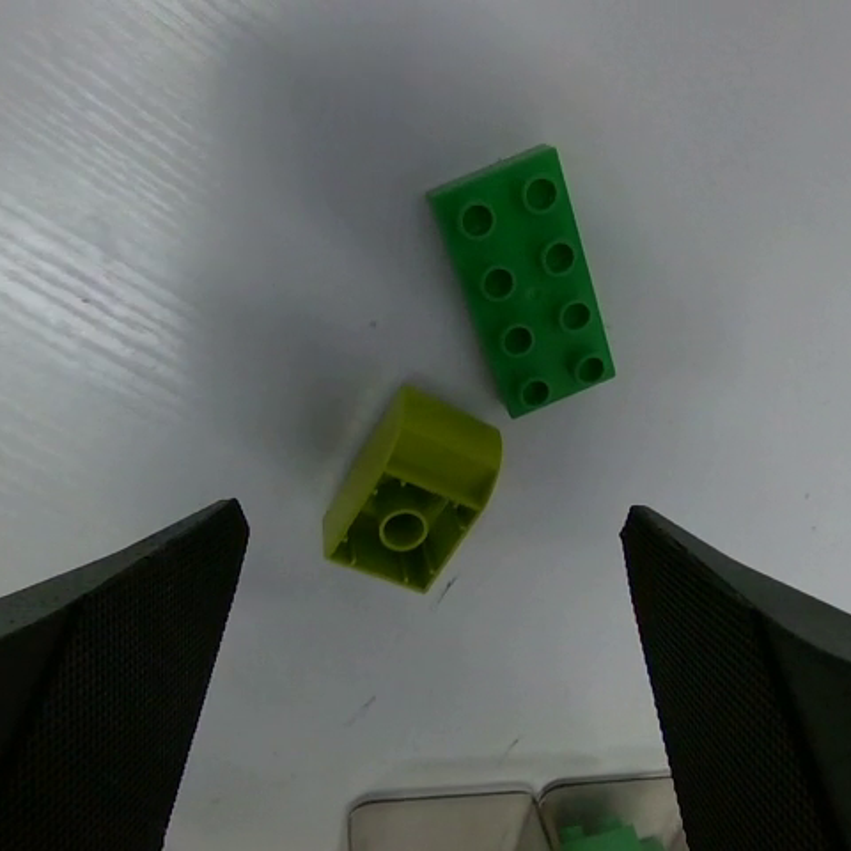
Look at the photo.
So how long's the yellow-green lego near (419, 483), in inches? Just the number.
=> 2.0
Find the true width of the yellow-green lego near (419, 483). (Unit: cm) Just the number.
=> 3.5
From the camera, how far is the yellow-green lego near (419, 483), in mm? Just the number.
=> 175
